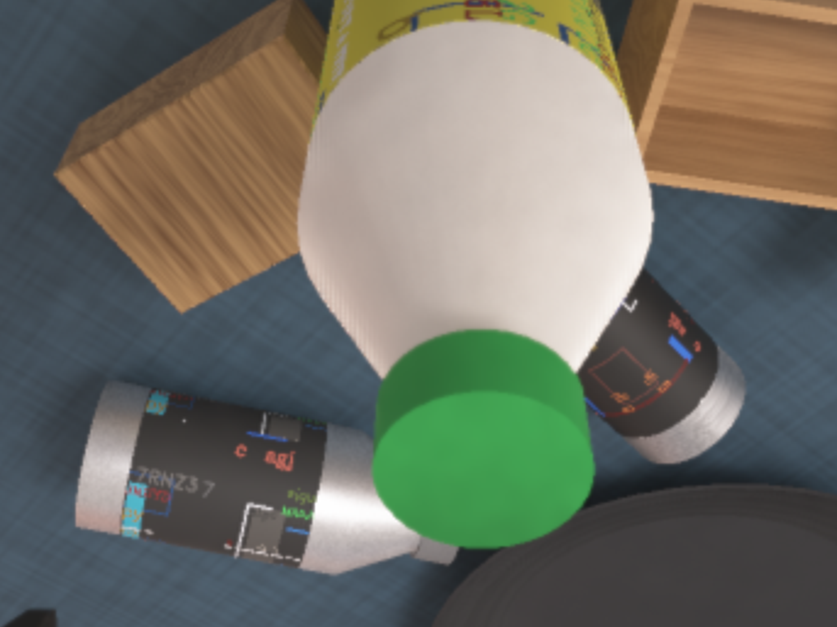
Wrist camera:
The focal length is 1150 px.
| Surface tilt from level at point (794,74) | 0° |
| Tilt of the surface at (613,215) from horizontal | 65° |
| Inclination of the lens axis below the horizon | 53° |
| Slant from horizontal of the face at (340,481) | 60° |
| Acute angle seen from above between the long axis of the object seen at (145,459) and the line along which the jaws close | 12° |
